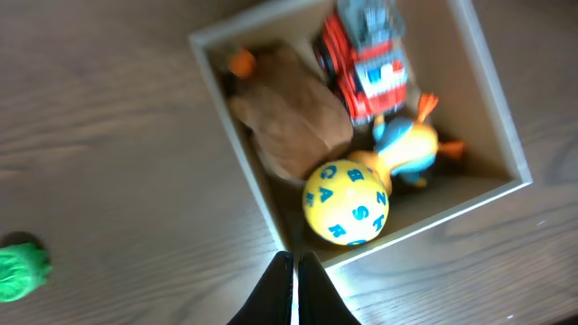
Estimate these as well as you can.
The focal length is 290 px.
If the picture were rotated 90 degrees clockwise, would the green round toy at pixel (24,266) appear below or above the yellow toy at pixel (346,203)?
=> Above
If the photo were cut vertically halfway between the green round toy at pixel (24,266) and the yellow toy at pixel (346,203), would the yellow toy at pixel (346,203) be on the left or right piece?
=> Right
